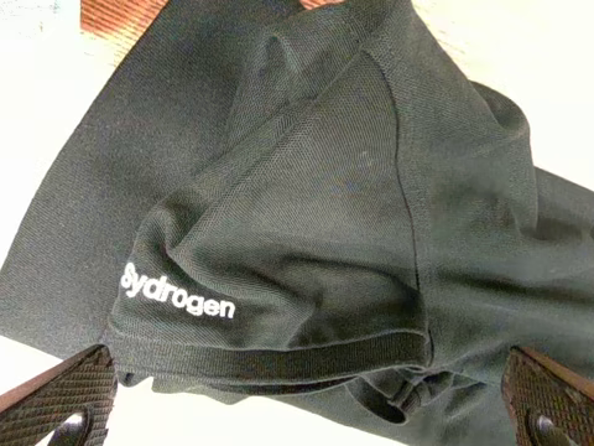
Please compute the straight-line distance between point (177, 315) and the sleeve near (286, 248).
2.3 inches.
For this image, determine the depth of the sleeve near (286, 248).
7.6 inches.
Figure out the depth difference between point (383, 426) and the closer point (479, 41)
3.0 inches.
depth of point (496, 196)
7.8 inches.
